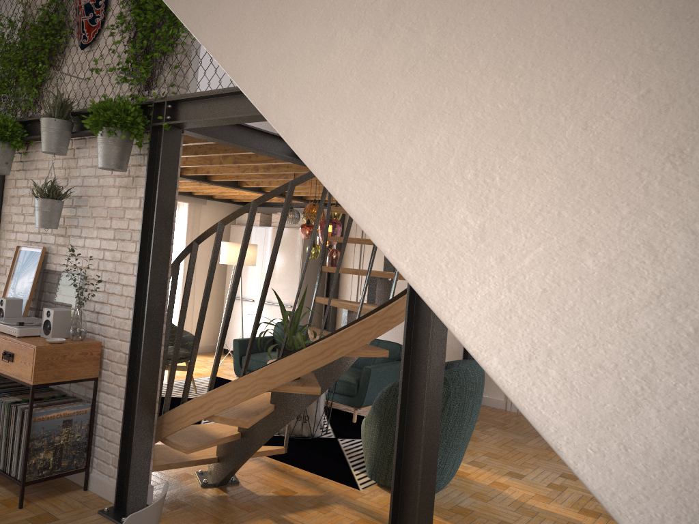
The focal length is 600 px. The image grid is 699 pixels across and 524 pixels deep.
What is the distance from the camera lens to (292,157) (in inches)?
180

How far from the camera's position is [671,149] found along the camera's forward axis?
1.29 feet

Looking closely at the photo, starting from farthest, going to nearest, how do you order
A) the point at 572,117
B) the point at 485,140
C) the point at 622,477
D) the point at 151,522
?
the point at 151,522 → the point at 485,140 → the point at 572,117 → the point at 622,477

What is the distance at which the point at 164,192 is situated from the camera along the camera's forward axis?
366 cm

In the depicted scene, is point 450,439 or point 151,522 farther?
point 450,439

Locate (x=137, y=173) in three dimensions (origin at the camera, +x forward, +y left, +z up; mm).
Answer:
(3915, 1372, 406)

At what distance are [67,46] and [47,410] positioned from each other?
2597 mm

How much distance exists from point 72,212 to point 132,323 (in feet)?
3.86

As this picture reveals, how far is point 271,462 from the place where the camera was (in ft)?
15.5

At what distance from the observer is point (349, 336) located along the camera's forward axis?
3.50 metres

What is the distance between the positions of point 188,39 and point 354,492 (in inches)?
129

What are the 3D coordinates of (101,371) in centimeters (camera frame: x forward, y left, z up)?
(398, 163, -89)

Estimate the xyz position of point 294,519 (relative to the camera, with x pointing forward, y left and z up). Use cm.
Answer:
(374, 34, -175)

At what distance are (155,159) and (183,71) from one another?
1.99 feet

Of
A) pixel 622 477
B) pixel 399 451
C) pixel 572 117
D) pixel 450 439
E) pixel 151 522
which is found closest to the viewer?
pixel 622 477

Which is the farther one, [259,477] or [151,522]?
[259,477]

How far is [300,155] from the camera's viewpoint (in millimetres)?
583

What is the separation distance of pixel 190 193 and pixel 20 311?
15.4ft

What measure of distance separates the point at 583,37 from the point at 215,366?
11.3 ft

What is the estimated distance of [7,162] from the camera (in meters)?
4.69

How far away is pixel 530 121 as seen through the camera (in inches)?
17.7

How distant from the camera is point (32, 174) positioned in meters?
4.73
